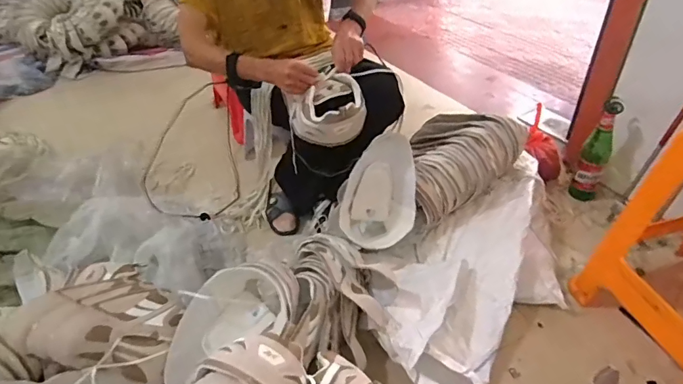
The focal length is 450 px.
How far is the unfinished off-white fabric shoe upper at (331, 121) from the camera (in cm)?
100.9
